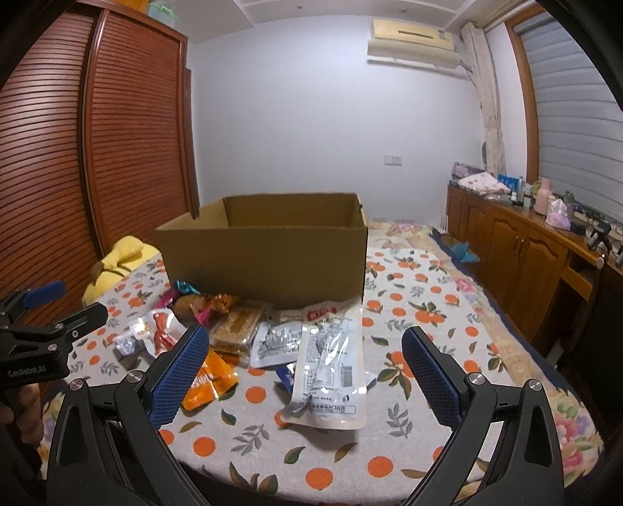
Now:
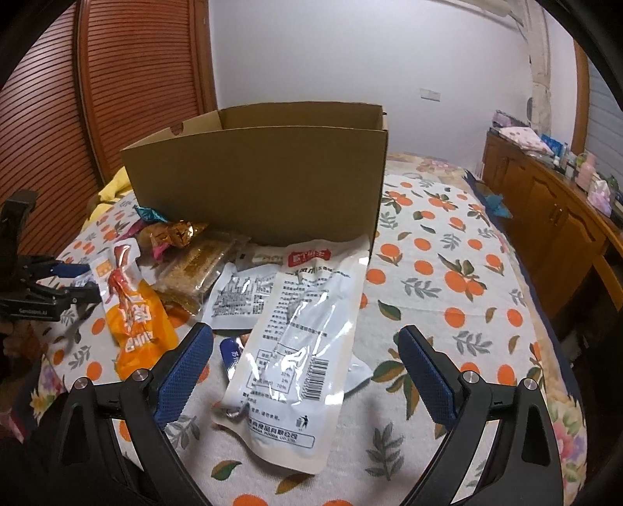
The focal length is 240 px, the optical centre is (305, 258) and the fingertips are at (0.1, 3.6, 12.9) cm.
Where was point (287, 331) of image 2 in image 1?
[323, 353]
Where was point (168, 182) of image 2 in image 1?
[204, 262]
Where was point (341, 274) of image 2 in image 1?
[347, 319]
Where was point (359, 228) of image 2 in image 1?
[353, 291]
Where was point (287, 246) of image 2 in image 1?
[304, 308]
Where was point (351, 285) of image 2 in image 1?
[355, 325]
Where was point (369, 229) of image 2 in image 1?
[359, 291]
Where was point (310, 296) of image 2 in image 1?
[332, 333]
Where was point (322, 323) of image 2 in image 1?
[343, 347]
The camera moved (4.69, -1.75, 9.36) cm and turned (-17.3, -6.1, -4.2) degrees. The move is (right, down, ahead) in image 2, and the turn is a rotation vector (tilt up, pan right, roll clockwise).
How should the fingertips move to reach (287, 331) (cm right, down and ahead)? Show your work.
In image 1: (323, 353)
Lens distortion: small
Corrected for the turn = (323, 353) rotated by (17.3, 6.1, 4.2) degrees = (343, 279)
Shift in x = 343 − 287 = 56 px
Pixels from centre = 343 − 305 = 38 px
Depth = (focal length × move right − pixels from centre × move ahead) ÷ shift = (240 × 4.69 − 38 × 9.36) ÷ 56 = (1125.6 − 355.68) ÷ 56 = 769.92 ÷ 56 = 13.7 cm
Right of the camera = (x − centre x) × depth ÷ focal length = (287 − 305) × 13.7 ÷ 240 = -1.0 cm
Down from the camera = (y − centre y) × depth ÷ focal length = (331 − 258) × 13.7 ÷ 240 = 4.2 cm
Offset = (right, down, depth) − fingertips = (-1.0, 4.2, 13.7) − (0.1, 3.6, 12.9) = (-1.1, 0.6, 0.8) cm
Between the fingers? maybe
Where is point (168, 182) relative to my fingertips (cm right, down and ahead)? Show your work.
In image 1: (204, 262)
Lens distortion: too large to triangulate
Estimated depth ≈ 22.5 cm
Right of the camera ≈ -15.1 cm
Down from the camera ≈ -8.4 cm
Offset = (right, down, depth) − fingertips = (-15.1, -8.4, 22.5) − (0.1, 3.6, 12.9) = (-15.2, -12.0, 9.6) cm
Between the fingers? no
